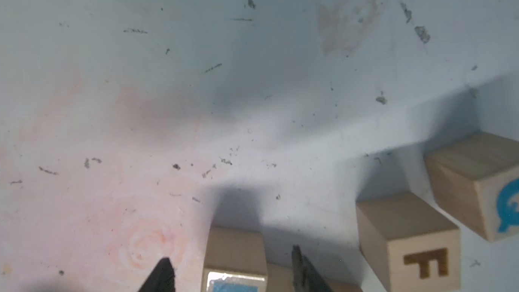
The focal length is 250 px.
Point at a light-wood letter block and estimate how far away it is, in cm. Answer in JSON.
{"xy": [235, 259], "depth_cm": 12.1}
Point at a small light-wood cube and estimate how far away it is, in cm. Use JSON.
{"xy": [408, 235], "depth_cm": 10.9}
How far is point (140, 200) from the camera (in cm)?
14.0
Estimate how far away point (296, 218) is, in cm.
14.0
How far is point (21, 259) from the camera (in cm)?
15.0
